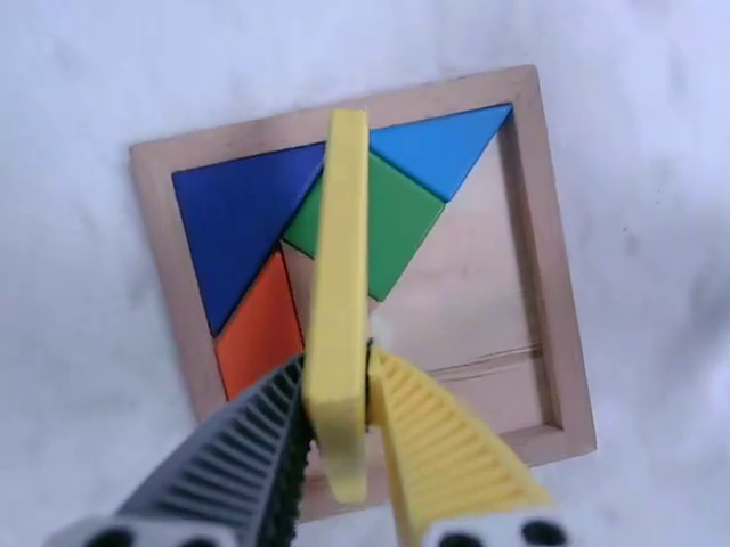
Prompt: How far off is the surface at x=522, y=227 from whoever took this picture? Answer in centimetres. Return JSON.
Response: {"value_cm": 17.2}

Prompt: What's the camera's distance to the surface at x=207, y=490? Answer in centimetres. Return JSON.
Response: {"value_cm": 8.2}

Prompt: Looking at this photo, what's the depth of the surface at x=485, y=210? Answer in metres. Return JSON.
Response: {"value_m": 0.169}

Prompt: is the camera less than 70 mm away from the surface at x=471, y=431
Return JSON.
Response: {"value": false}

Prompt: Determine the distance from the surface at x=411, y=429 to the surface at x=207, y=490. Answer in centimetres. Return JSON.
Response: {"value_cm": 3.8}

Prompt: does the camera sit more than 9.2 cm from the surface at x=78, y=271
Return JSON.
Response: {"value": true}

